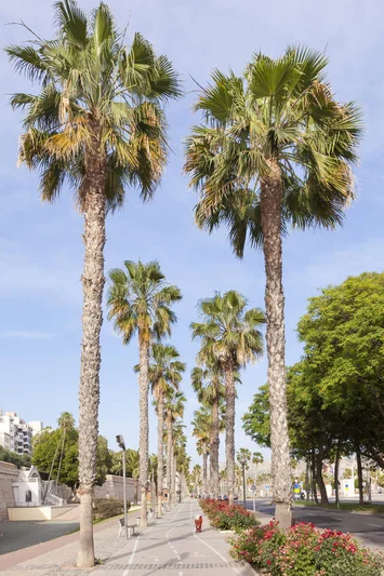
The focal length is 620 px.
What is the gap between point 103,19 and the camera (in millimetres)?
17516

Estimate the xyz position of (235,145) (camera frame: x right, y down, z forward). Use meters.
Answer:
(1.08, -3.56, 15.60)

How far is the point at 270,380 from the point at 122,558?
8948 mm

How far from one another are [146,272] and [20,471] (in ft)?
173

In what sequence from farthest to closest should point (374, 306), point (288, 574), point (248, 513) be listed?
point (374, 306)
point (248, 513)
point (288, 574)

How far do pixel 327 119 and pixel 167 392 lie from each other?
44949 millimetres

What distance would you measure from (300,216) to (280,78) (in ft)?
15.5

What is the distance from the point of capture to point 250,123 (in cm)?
1489

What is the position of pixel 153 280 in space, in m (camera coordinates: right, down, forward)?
(-2.23, -0.43, 35.62)

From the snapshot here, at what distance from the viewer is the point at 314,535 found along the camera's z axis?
11.3 metres

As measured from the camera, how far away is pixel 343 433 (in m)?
47.2

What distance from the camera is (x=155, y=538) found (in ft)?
89.5

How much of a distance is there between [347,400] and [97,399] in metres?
23.3

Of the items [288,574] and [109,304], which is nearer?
[288,574]

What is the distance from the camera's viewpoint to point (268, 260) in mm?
15048

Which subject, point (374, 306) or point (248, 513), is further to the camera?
point (374, 306)

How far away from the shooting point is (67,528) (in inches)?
2109

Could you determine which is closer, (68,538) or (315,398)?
(68,538)

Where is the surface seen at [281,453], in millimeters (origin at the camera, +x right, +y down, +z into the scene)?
(1983, 3655, 13673)

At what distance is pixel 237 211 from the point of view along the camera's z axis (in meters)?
18.0

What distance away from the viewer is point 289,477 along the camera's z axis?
13.7 meters

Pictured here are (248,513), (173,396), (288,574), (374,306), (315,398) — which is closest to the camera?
(288,574)

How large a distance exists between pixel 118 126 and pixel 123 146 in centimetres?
65
